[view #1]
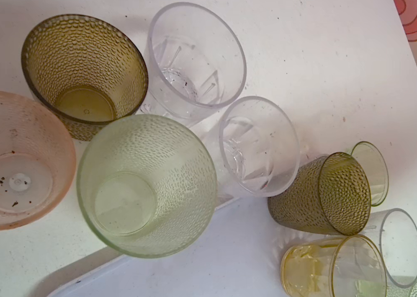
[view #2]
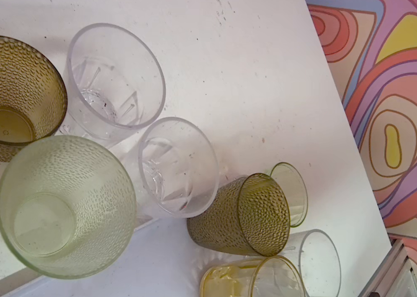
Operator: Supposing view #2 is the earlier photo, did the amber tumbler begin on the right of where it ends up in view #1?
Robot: no
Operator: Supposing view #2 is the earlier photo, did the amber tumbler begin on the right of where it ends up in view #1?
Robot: no
